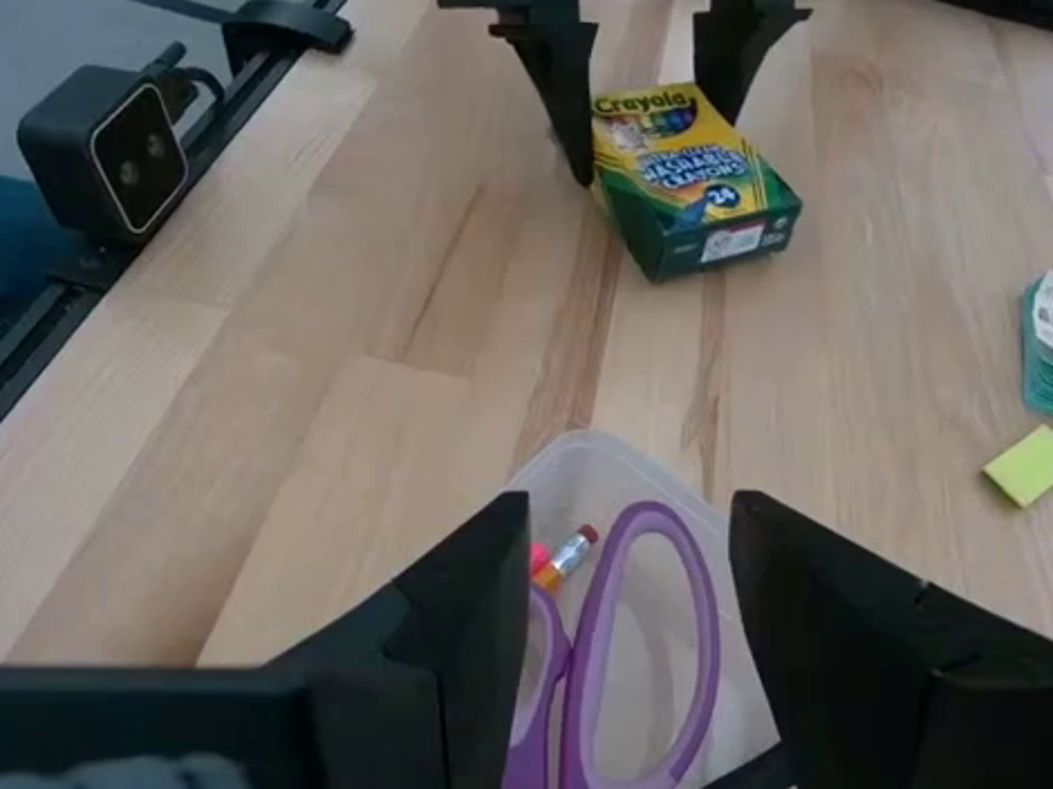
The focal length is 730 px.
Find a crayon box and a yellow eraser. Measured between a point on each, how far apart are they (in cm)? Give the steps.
Crayon box: at (697, 200), depth ~ 30.3 cm
Yellow eraser: at (1040, 458), depth ~ 28.3 cm
Difference in the image plane ~ 16.9 cm
Depth difference = 30.3 - 28.3 = 2.0 cm
Total distance = sqrt(difference in the image plane**2 + depth difference**2) = sqrt(16.9**2 + 2.0**2) = 17.0 cm
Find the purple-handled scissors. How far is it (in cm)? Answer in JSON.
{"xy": [648, 516], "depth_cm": 21.4}
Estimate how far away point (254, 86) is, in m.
0.349
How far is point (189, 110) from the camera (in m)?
0.320
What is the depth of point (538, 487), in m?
0.244
